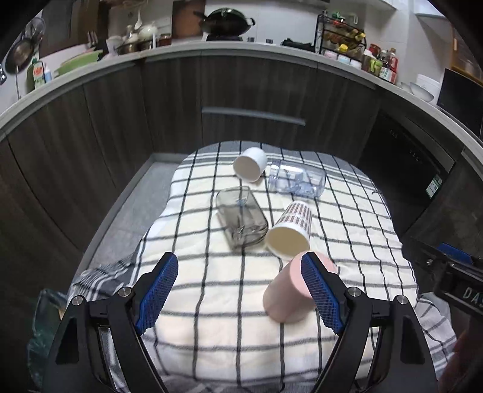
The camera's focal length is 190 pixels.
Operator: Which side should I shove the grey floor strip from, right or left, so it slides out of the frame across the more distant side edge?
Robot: left
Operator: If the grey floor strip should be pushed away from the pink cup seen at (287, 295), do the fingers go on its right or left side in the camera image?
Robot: right
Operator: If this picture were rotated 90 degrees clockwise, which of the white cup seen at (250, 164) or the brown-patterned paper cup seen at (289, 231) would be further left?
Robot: the brown-patterned paper cup
